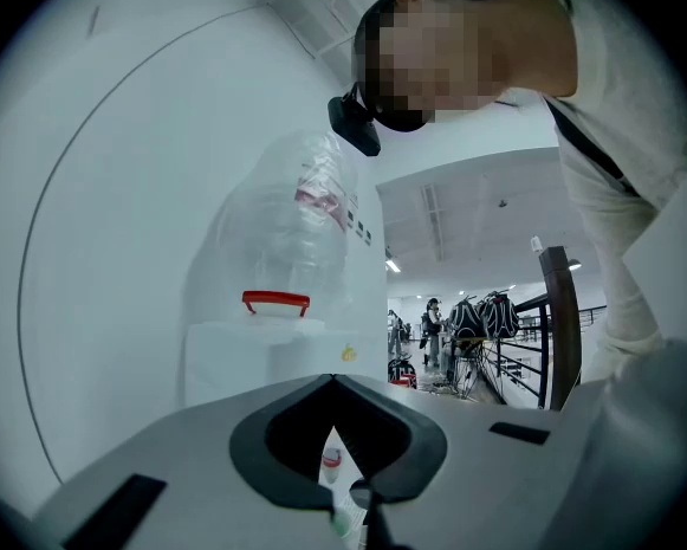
For this photo, is the spot at x=462, y=194 or the spot at x=195, y=265 closer to the camera? -> spot at x=195, y=265
Which lies at the greater depth: the spot at x=325, y=295 or the spot at x=386, y=213? -> spot at x=386, y=213
Hey, which is nearer the camera, the spot at x=195, y=157 or the spot at x=487, y=178? -> spot at x=195, y=157
Estimate how far from the lens the spot at x=483, y=211 is. (Unit: cm) Leave out the unit. -> 330
From the spot at x=386, y=213, how far is the spot at x=195, y=157 (cm)? Leave out the unit. -> 381
